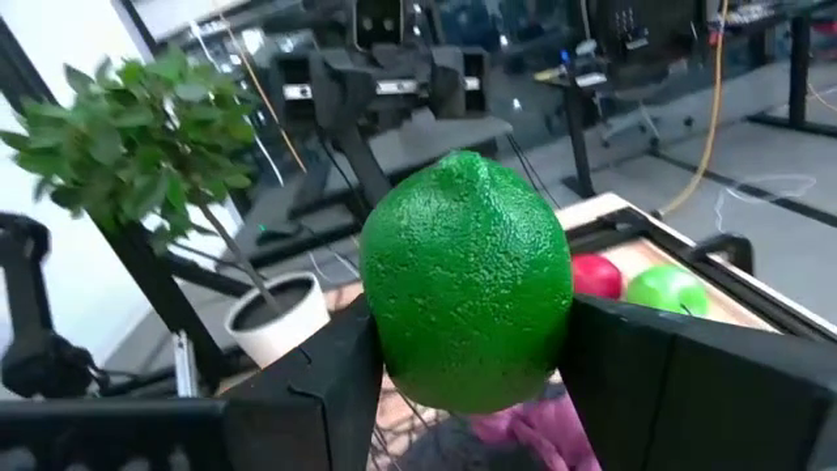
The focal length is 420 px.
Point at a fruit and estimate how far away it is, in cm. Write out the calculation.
Position in the image: (394, 332)
Edge pixels: (435, 163), (506, 406)
Span in the image = sqrt((506 - 435)^2 + (406 - 163)^2) = 253 px
Actual span: about 5.5 cm
Depth = focal length * actual span / span in the image = 420 * 5.5 / 253 = 9.1 cm
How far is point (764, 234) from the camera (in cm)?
202.1
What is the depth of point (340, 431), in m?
0.063
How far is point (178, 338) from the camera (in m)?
0.649
